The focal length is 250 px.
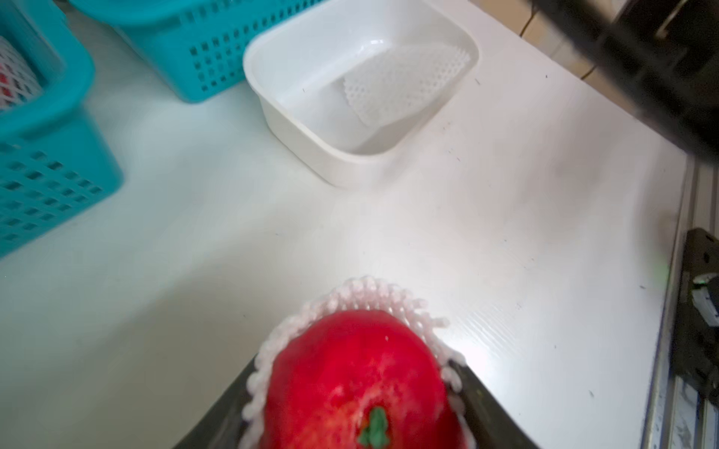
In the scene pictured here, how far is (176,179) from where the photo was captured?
0.226 metres

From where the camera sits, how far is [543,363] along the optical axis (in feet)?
0.736

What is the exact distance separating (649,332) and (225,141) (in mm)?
468

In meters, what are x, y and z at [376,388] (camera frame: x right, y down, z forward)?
(0.005, 0.041, 0.067)

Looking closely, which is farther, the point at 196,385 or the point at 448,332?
the point at 448,332

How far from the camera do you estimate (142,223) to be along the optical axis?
20.7 cm

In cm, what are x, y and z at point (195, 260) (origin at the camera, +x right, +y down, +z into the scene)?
(-13.2, 2.8, 20.4)

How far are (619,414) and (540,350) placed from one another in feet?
0.264

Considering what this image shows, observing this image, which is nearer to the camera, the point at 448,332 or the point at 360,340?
the point at 360,340

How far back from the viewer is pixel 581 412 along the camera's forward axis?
0.703 feet

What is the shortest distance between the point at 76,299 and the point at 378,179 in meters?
0.257

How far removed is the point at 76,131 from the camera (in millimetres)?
147

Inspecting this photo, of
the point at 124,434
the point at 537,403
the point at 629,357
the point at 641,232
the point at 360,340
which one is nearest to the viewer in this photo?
the point at 360,340

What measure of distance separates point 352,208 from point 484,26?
0.414m

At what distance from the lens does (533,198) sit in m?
0.296

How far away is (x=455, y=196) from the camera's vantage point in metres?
0.276

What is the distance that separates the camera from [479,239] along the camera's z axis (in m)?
0.261

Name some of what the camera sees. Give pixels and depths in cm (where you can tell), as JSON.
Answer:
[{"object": "red apple", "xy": [350, 373], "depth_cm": 6.7}, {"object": "empty foam net", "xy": [404, 81]}]
